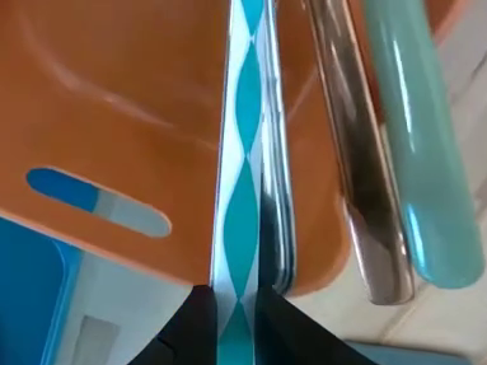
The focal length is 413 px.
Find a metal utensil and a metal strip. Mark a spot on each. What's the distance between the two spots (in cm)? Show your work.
Metal utensil: pixel (359, 167), depth ≈ 12.2 cm
Metal strip: pixel (276, 191), depth ≈ 10.3 cm
Gap in the image plane ≈ 3.0 cm
Depth gap = 12.2 - 10.3 = 1.9 cm
Total distance = √(gap in the image plane² + depth gap²) = √(3.0² + 1.9²) = 3.6 cm
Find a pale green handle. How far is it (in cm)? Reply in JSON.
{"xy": [422, 167], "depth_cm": 11.2}
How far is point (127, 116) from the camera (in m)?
0.166
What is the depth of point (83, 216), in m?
0.120
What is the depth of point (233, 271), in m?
0.097
